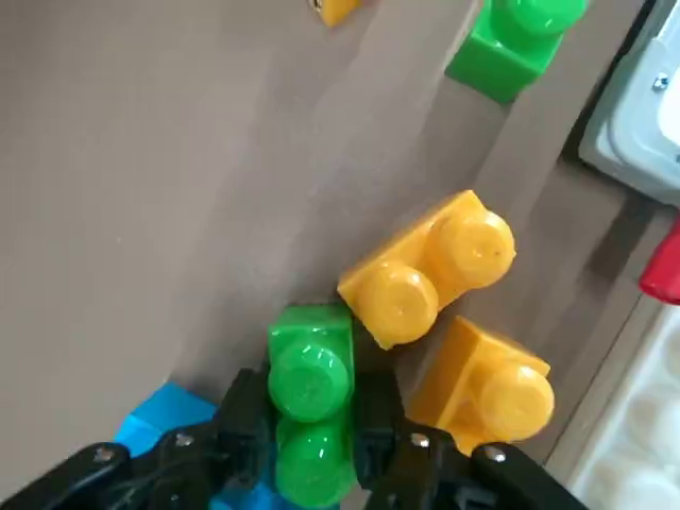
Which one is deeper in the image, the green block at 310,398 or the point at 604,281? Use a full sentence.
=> Of the point at 604,281 and the green block at 310,398, the one sitting further away is the point at 604,281.
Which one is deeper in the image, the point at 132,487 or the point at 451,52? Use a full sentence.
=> Of the point at 451,52 and the point at 132,487, the one sitting further away is the point at 451,52.
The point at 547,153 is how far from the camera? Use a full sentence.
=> The range from the camera to the point at 547,153 is 18.6 cm.
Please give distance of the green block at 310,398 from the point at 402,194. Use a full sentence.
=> As the crow flies, the green block at 310,398 to the point at 402,194 is 10.3 cm.
